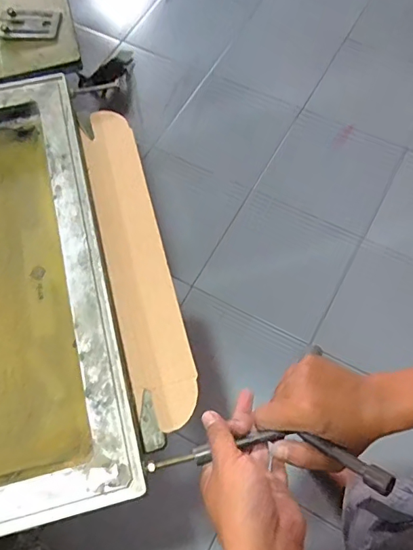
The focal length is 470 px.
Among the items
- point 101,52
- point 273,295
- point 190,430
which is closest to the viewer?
point 190,430

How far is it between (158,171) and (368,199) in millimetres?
823

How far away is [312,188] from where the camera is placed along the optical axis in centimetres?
182.0

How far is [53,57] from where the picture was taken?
24.00 inches

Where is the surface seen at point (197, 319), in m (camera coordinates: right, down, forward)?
(-0.027, 0.129, 1.345)

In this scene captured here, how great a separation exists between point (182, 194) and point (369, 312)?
77.9 cm

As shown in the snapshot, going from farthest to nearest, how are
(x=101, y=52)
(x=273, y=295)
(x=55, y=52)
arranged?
(x=101, y=52), (x=273, y=295), (x=55, y=52)

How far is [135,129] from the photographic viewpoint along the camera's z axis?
1.610 m

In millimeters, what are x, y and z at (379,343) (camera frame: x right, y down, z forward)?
(617, 244, 1654)

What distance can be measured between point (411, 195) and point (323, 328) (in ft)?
1.834

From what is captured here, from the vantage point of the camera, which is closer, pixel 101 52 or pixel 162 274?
pixel 162 274

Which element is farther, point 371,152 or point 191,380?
point 371,152

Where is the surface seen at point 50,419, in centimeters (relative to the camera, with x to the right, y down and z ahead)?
(-13.8, 12.8, 41.4)

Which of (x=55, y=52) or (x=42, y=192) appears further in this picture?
(x=55, y=52)

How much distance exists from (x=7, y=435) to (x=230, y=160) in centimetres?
147.2

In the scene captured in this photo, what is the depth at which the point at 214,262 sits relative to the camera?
1.488 m

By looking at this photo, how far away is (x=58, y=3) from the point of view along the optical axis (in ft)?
2.115

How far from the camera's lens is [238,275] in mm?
1529

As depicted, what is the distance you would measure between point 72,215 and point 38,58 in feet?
0.890

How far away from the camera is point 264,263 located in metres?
1.534

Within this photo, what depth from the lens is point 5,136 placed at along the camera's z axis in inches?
21.32

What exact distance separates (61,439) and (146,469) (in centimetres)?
8.3

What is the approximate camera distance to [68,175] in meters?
0.497
